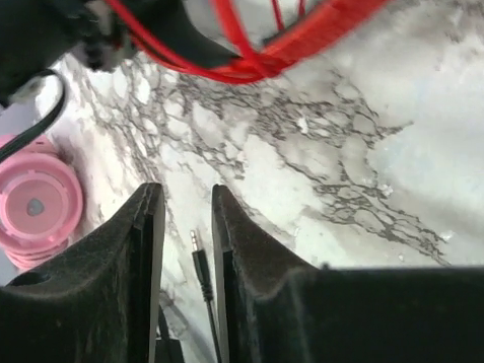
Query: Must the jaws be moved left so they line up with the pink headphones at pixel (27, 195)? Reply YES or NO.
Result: YES
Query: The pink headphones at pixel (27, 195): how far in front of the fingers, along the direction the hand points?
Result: about 153 millimeters
